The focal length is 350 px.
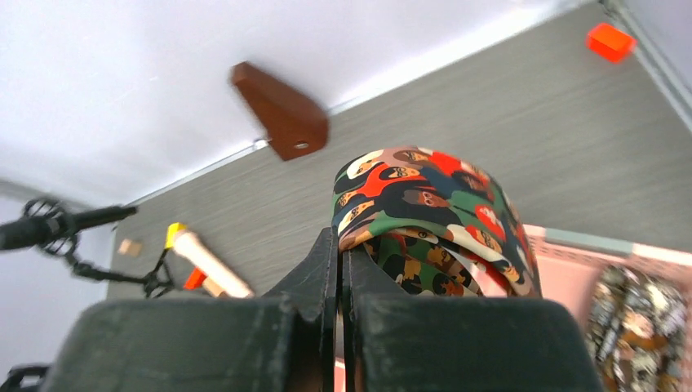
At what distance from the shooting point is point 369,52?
1.983 ft

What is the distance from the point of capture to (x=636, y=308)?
35.6 cm

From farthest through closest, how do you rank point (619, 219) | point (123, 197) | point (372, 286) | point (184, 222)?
1. point (123, 197)
2. point (184, 222)
3. point (619, 219)
4. point (372, 286)

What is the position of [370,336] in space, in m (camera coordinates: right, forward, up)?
(0.002, 0.033, -0.013)

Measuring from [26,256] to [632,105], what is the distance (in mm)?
1154

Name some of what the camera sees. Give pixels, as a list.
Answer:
- folded tie [428,207]

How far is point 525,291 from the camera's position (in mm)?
129

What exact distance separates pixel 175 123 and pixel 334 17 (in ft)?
1.235

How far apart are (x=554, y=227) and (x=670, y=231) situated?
0.116 meters

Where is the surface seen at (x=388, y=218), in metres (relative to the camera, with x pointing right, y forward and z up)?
(0.014, 0.120, -0.007)

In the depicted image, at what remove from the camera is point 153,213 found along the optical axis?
2.761 ft

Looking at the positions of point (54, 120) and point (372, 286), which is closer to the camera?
point (372, 286)

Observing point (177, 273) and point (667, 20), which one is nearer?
point (667, 20)

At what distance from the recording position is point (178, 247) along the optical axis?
2.302ft

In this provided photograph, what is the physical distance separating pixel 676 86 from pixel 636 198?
6.24 inches

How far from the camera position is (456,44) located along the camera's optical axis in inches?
23.95

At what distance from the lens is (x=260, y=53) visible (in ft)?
1.889

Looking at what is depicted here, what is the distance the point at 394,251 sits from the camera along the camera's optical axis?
15.9cm
